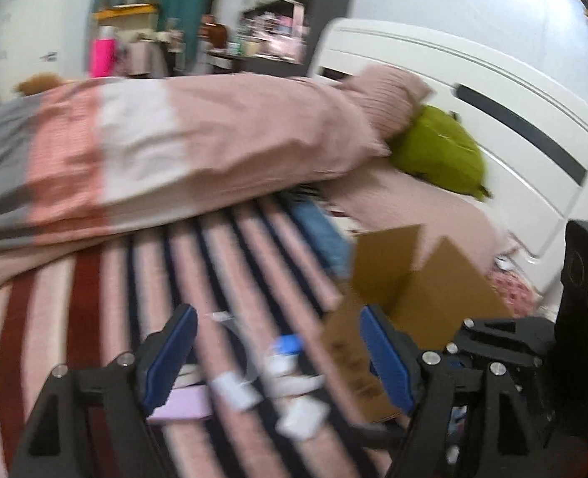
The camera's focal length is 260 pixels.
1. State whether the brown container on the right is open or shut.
Open
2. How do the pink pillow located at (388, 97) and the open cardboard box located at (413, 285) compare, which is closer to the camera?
The open cardboard box.
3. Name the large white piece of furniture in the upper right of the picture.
It is the headboard of a bed.
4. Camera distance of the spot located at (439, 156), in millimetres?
Approx. 584 mm.
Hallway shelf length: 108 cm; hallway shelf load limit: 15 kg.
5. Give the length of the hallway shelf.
108 cm
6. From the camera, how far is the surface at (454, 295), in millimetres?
Approx. 293 mm.
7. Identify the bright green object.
It is a green pillow.
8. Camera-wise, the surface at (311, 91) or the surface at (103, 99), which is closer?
The surface at (103, 99).
